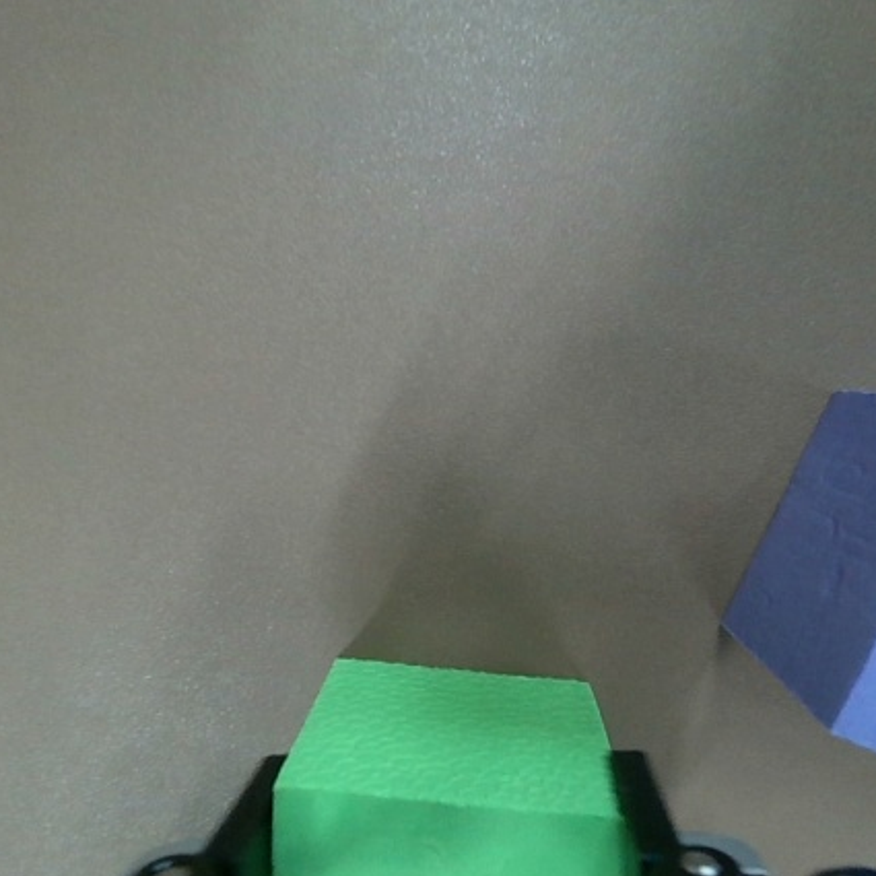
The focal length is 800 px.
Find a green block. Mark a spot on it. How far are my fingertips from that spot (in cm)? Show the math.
Where the fingertips would meet: pixel (455, 786), depth ~ 16.4 cm
Green block: pixel (450, 841), depth ~ 12.5 cm
Forward = object depth - fingertip depth = 12.5 - 16.4 = -3.9 cm
Right of the fingertips ~ 0.2 cm
Down from the fingertips ~ -0.5 cm
Total distance = sqrt(forward**2 + right**2 + down**2) = sqrt((-3.9)**2 + 0.2**2 + (-0.5)**2) = 3.9 cm
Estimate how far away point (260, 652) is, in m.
0.183
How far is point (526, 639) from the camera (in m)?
0.185
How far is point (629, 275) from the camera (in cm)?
17.4
